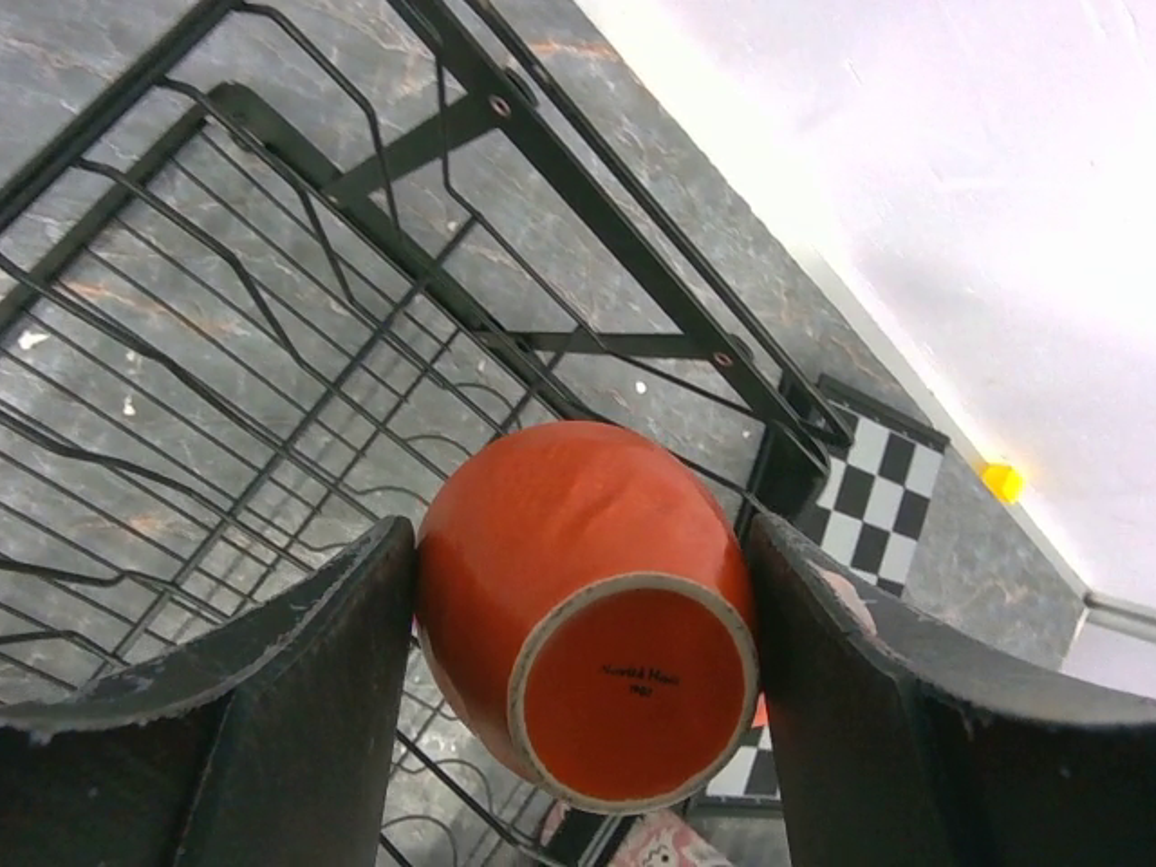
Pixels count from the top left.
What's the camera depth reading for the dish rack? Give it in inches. 14.2 inches.
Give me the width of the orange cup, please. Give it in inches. 2.1 inches.
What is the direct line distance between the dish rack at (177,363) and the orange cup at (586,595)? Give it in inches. 12.8 inches.
